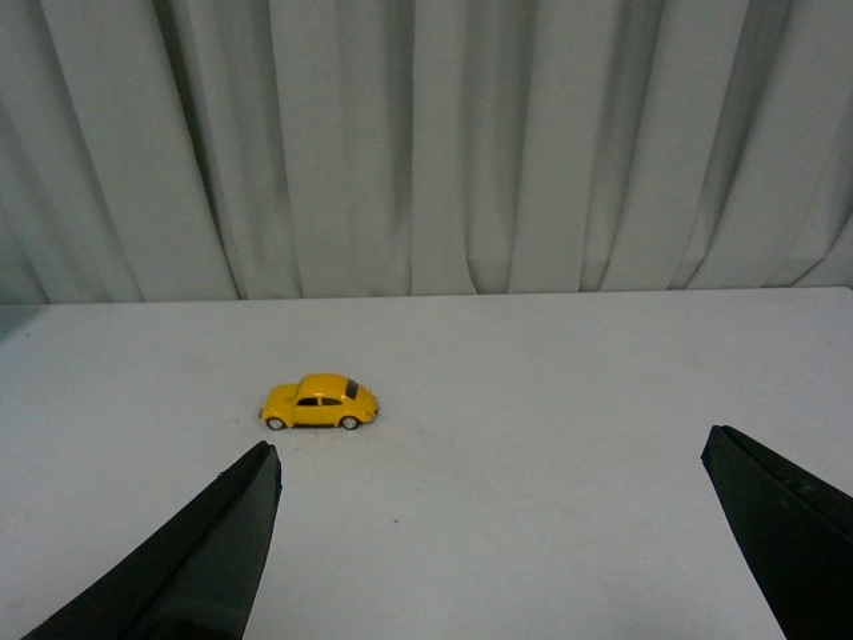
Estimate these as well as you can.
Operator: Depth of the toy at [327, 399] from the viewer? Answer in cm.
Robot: 46.1cm.
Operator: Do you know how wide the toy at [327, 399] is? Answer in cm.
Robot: I'd say 4.6cm.
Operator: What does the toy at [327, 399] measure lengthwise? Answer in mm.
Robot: 97mm, roughly.
